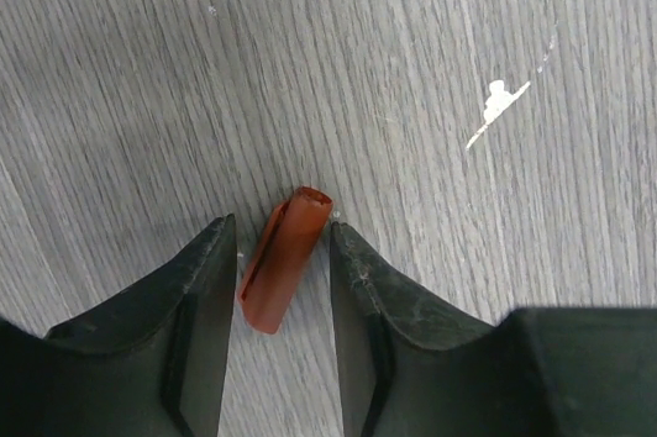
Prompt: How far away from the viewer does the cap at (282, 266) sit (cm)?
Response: 14.8 centimeters.

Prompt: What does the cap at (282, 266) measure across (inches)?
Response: 0.6 inches.

